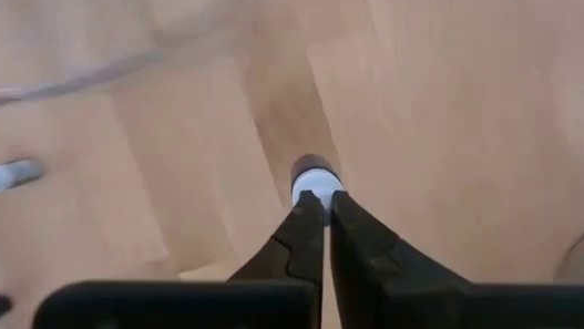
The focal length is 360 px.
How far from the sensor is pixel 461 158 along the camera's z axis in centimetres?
24.7

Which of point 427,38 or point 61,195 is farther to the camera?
point 61,195

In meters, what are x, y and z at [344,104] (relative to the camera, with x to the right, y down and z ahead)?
(0.036, -0.041, 0.246)

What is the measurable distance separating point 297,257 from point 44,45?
283 mm

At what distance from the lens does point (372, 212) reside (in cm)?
25.8

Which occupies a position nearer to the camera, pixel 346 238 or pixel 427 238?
pixel 346 238

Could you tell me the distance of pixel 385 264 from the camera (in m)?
0.066

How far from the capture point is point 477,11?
0.229 metres

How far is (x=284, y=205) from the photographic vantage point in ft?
0.861

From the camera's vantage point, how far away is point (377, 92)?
0.243m

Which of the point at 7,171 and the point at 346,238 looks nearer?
the point at 346,238

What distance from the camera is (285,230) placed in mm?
78

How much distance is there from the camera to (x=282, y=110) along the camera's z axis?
0.250m

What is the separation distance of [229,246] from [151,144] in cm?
9.6

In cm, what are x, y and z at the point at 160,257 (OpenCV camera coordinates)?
(-10.3, 7.3, 27.8)

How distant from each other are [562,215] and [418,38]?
15.8 cm

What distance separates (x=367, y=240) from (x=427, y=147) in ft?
0.625
